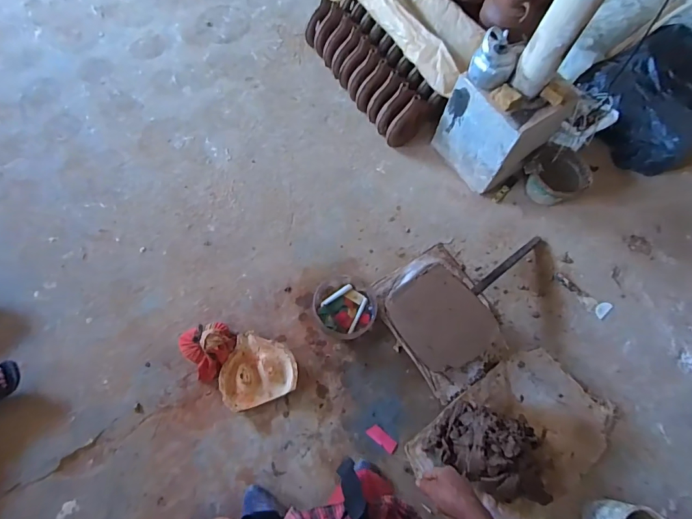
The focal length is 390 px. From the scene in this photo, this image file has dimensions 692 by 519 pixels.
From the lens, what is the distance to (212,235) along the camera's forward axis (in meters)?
1.59

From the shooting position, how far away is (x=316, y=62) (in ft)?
6.42

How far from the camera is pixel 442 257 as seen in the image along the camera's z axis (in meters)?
1.65

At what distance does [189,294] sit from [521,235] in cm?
139.9

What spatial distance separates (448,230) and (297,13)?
1.44 m

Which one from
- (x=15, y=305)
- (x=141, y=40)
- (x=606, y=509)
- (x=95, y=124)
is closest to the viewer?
(x=606, y=509)

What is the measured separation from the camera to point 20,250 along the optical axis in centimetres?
143.5

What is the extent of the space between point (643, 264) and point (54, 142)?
2592 mm

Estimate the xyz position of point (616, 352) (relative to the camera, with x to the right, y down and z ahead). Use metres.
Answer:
(0.985, 0.340, 1.503)

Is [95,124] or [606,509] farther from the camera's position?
[95,124]

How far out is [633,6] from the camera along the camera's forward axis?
2012mm

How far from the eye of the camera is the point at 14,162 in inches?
62.31

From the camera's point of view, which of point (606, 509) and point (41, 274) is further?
point (41, 274)

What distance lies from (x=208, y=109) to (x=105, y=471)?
1535 millimetres

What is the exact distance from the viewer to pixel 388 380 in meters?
1.45

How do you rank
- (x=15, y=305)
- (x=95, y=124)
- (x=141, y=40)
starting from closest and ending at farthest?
(x=15, y=305) → (x=95, y=124) → (x=141, y=40)

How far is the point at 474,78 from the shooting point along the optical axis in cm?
151.0

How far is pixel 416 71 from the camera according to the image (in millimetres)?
1797

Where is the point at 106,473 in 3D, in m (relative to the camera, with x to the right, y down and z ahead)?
(-0.799, 0.712, 1.247)

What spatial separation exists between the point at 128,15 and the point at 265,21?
708 millimetres

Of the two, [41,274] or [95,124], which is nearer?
[41,274]

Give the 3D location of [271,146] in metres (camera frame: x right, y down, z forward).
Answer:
(-0.347, -0.522, 1.779)

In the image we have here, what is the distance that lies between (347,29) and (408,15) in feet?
0.90
